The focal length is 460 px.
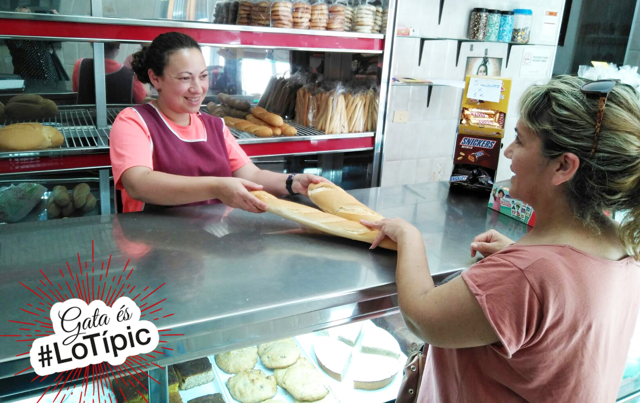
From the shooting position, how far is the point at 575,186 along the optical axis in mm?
878

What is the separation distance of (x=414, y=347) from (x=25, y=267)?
3.91 feet

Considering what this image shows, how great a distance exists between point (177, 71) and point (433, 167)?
2660 millimetres

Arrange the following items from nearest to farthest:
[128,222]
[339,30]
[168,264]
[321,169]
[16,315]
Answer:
[16,315]
[168,264]
[128,222]
[339,30]
[321,169]

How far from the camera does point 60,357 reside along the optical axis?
0.79 meters

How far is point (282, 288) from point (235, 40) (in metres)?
1.68

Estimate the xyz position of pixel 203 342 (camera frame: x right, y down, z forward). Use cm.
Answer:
(-23, 28, 92)

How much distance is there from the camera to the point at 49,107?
236cm

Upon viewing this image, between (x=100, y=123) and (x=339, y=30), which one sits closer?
(x=100, y=123)

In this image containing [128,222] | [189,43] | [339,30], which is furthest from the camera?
[339,30]

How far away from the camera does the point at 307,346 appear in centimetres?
153

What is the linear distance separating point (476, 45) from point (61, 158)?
3.11 meters

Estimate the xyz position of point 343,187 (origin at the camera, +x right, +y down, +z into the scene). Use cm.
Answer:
(17, -10, 331)

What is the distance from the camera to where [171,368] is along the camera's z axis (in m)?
1.19

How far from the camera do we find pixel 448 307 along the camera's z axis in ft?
2.81

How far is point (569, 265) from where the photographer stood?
82 cm

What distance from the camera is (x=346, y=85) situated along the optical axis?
3.07 meters

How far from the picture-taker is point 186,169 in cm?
188

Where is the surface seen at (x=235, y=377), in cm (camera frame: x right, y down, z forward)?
(-25, 52, 137)

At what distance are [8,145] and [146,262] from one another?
1.39 meters

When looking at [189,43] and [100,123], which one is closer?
[189,43]

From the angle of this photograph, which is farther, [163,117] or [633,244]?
[163,117]

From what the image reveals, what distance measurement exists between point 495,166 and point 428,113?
212 cm
